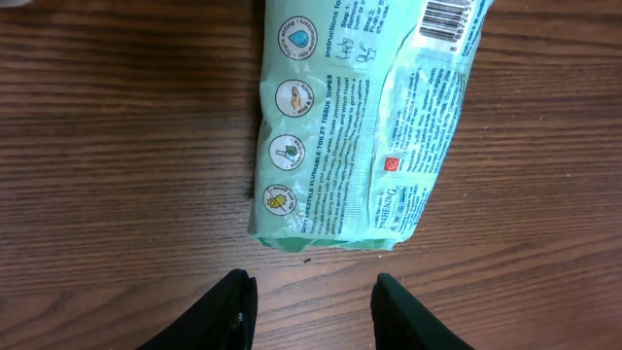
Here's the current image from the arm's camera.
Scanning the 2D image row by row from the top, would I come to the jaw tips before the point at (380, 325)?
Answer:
Yes.
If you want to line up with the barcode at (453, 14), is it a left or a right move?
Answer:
Right, I think.
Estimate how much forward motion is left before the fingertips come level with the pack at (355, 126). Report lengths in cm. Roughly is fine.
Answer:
4cm along the approach axis.
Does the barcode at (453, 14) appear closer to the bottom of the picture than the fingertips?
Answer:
No.
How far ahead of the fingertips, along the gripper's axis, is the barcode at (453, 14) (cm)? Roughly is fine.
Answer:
About 4cm.
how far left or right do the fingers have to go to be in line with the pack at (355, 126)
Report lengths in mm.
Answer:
That's 16mm right.
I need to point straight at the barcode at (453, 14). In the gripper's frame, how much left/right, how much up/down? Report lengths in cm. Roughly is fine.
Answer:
Go 5cm right and 7cm up.
